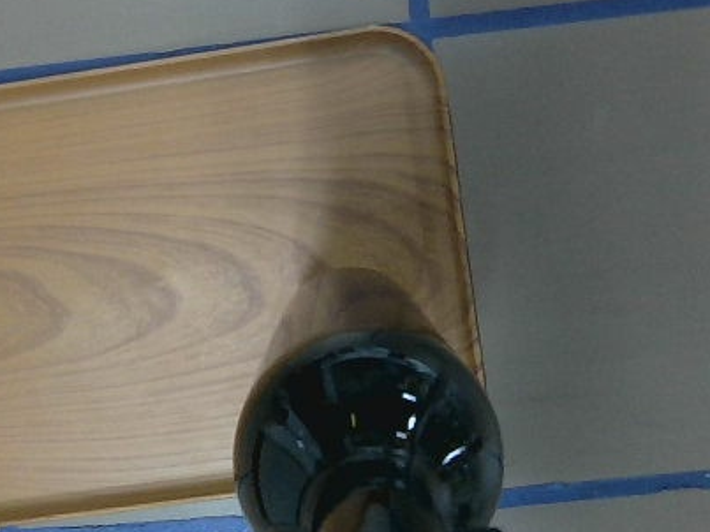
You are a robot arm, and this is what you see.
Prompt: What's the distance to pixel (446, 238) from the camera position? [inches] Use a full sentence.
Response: Pixel (446, 238) is at a depth of 16.2 inches.

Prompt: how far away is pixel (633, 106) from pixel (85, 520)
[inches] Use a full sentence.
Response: Pixel (85, 520) and pixel (633, 106) are 13.9 inches apart.

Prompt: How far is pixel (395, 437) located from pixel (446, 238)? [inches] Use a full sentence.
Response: The actual distance between pixel (395, 437) and pixel (446, 238) is close to 8.8 inches.

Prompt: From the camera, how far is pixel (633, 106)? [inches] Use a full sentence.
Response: Along the camera's viewing axis, pixel (633, 106) is 16.1 inches out.

